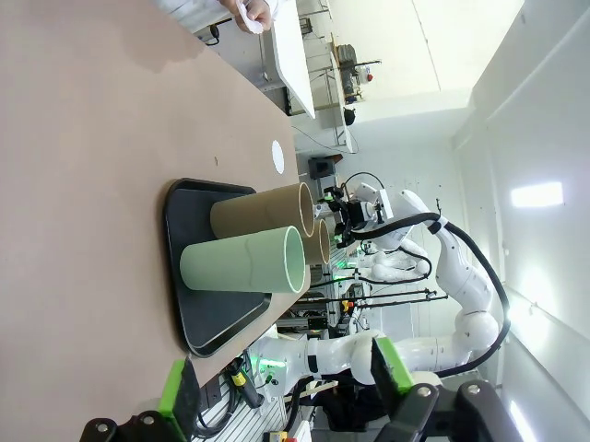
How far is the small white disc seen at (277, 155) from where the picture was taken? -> about 99.9 centimetres
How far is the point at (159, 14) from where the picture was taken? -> about 41.8 centimetres
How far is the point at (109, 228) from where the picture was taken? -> about 32.2 centimetres
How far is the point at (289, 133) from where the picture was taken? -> about 118.5 centimetres
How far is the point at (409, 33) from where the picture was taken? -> about 400.5 centimetres
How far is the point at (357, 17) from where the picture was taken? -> about 421.2 centimetres
